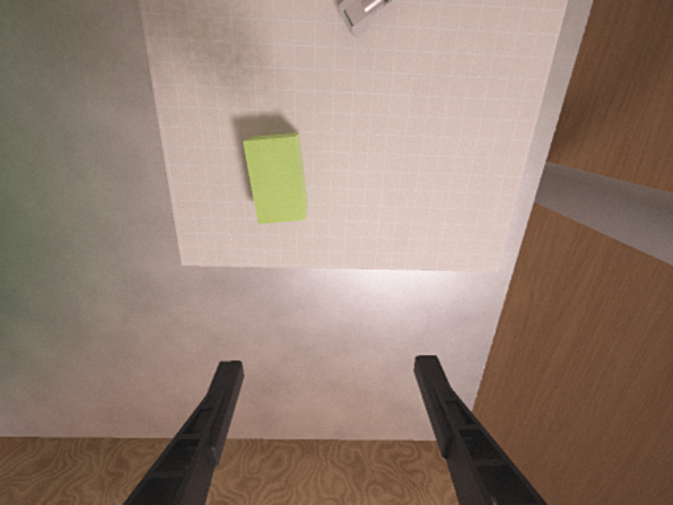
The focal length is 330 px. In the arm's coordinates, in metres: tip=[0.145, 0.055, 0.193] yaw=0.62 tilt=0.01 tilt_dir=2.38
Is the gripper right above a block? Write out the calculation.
Block: pixel (276, 178)
Going straight down, the gripper lands at: (326, 195)
Offset right in the picture ≈ -0.045 m
Offset up in the picture ≈ 0.030 m
Picture right, in the arm's axes = (cos(yaw), sin(yaw)) = (cos(0.62), sin(0.62)) = (0.814, 0.581)
Picture up, in the arm's axes = (-sin(yaw), cos(yaw)) = (-0.581, 0.814)
Move = offset right × picture right + offset up × picture up = -0.045 × (0.814, 0.581) + 0.030 × (-0.581, 0.814) = (-0.054, -0.002) m
Goal = tip + move = (0.145, 0.055) + (-0.054, -0.002) = (0.091, 0.053) m
Length of the move = √((-0.054)² + (-0.002)²) = 0.054 m
Lined up (within 0.02 m)? 0.054 ≥ 0.02, so no
